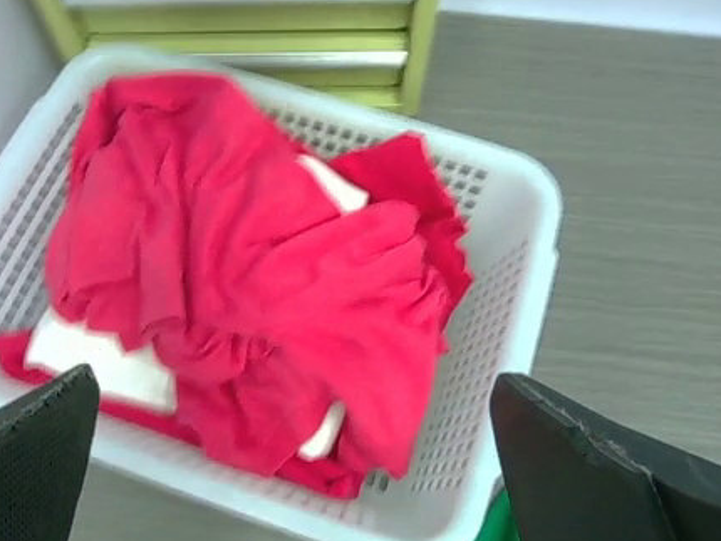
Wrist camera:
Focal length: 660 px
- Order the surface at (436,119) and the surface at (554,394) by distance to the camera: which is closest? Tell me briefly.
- Going with the surface at (554,394).
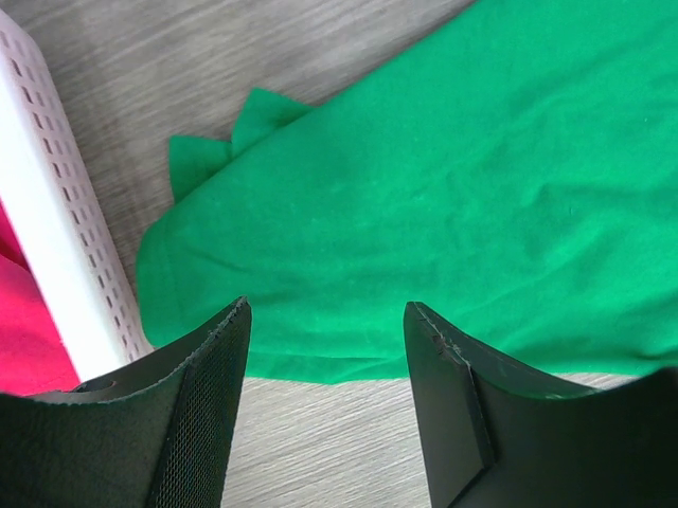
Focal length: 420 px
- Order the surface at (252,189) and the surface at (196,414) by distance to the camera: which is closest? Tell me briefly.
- Going with the surface at (196,414).
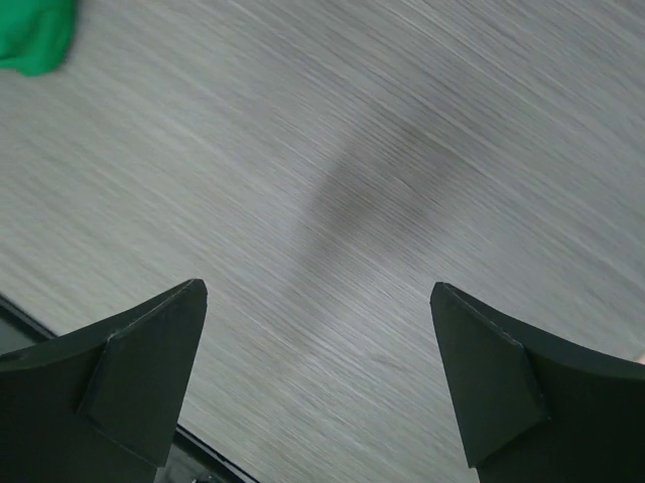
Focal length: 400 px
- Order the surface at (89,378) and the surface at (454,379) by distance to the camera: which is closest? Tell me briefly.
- Going with the surface at (89,378).
